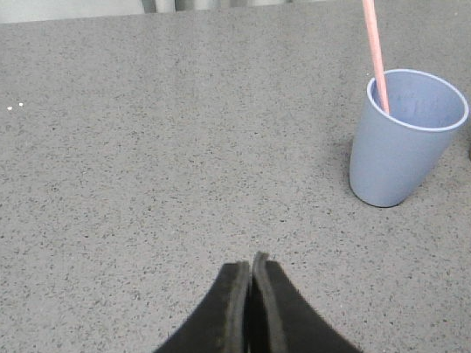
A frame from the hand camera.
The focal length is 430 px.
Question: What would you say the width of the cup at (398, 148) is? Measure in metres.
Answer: 0.071

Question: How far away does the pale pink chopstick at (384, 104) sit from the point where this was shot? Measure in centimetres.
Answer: 35.4

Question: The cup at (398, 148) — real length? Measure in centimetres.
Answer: 11.7

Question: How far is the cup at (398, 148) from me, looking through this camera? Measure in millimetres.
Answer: 328

